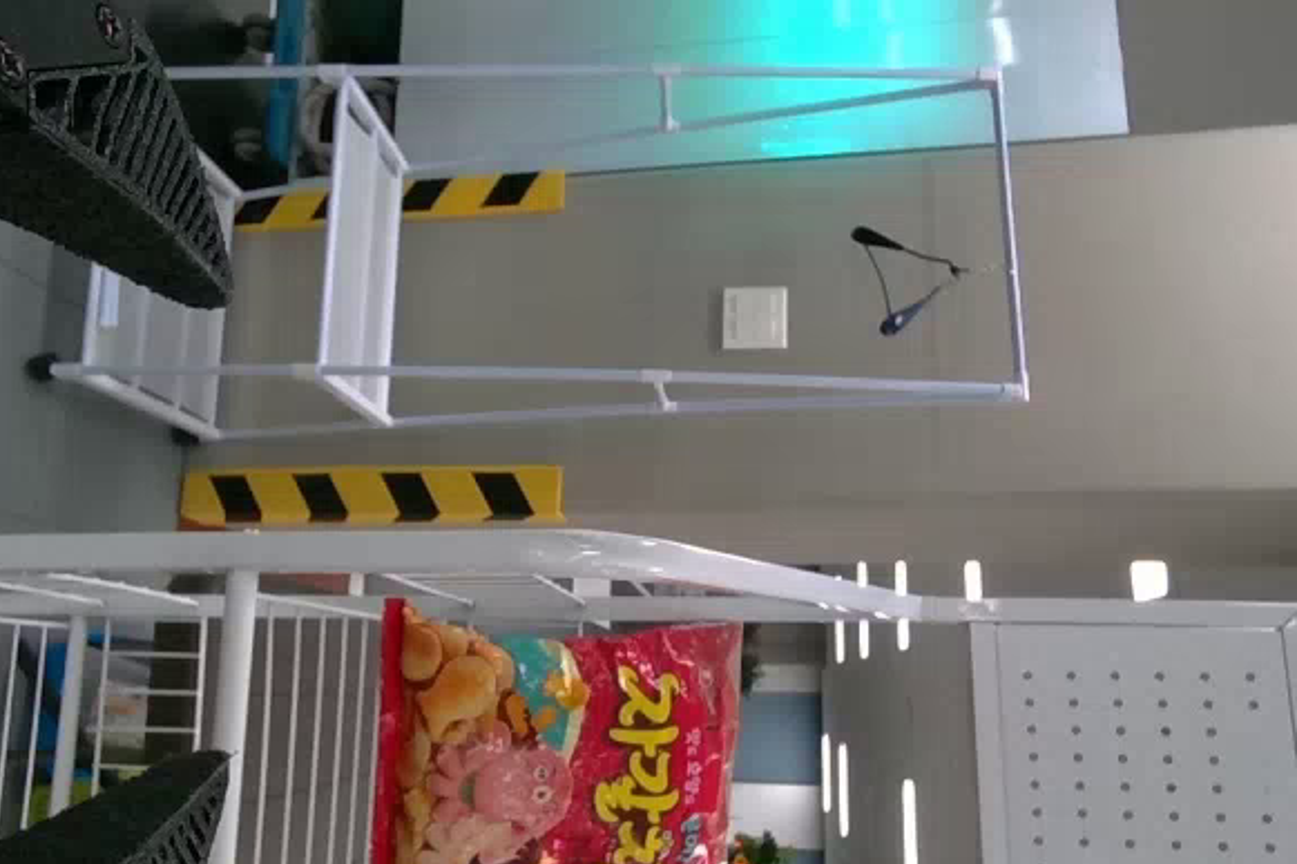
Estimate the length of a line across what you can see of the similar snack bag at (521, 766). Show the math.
Actual span: about 20.7 cm
Endpoints: (378, 757), (728, 779)
Apparent span = sqrt((728 - 378)^2 + (779 - 757)^2) = 351 px
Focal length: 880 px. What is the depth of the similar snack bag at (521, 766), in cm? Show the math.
Distance from the camera = focal length * actual span / apparent span = 880 * 20.7 / 351 = 51.9 cm
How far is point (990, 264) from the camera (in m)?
1.61
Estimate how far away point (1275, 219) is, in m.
1.54
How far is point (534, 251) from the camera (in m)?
1.78
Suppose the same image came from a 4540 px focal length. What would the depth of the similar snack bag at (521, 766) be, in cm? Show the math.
Distance from the camera = focal length * actual span / apparent span = 4540 * 20.7 / 351 = 267.7 cm
